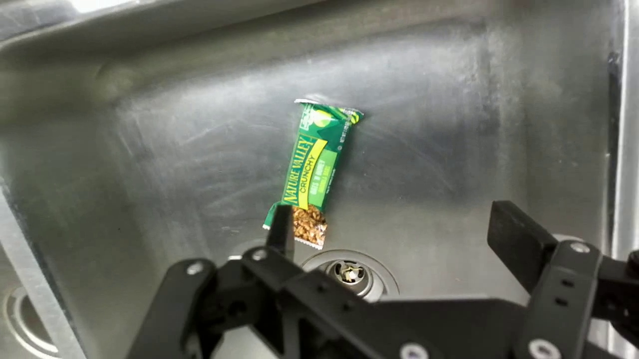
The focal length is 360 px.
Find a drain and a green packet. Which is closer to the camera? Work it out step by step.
Drain: pixel (349, 266), depth ≈ 37.0 cm
Green packet: pixel (327, 120), depth ≈ 29.9 cm
Comparison: 29.9 < 37.0
Answer: green packet
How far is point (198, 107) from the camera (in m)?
0.329
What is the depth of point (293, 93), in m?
0.314
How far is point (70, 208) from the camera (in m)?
0.283
